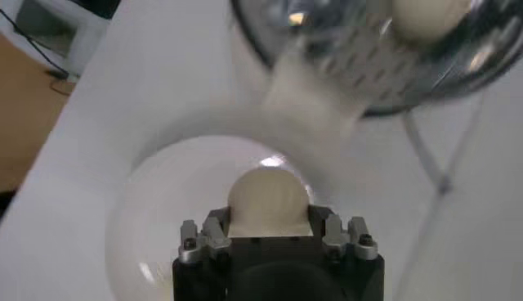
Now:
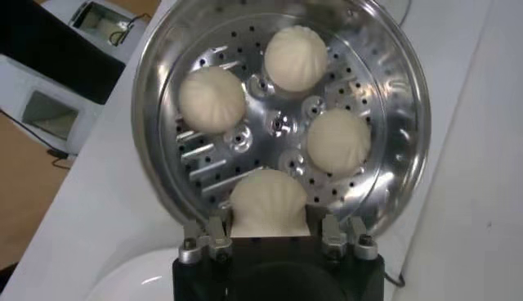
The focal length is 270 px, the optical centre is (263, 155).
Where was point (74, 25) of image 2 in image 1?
out of view
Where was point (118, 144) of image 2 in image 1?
[155, 19]
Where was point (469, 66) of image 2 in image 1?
out of view
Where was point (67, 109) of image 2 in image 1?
[66, 22]
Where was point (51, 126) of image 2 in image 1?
[48, 42]
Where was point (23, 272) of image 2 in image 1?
[50, 154]
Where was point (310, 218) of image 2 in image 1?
on the gripper
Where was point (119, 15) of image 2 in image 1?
out of view
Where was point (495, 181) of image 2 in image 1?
out of view
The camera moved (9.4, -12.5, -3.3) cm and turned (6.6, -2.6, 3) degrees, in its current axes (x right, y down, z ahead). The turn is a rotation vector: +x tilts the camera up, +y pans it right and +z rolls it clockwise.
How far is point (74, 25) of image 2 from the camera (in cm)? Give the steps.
Match in image 1: out of view, so can't triangulate
Depth ≈ 99.2 cm
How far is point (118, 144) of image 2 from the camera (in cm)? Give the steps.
Match in image 1: (155, 19)
Lens distortion: small
Without the rotation = (155, 19) rotated by (-6.6, 2.6, -3) degrees = (168, 63)
Disparity in y = 63 − 144 = -81 px
Pixels from centre = 63 − 155 = -92 px
Depth = (focal length × move down − pixels from centre × move ahead) ÷ disparity = (270 × (-12.5) − (-92) × (-3.3)) ÷ (-81) = (-3375 − 303.6) ÷ (-81) = -3678.6 ÷ (-81) = 45.4 cm
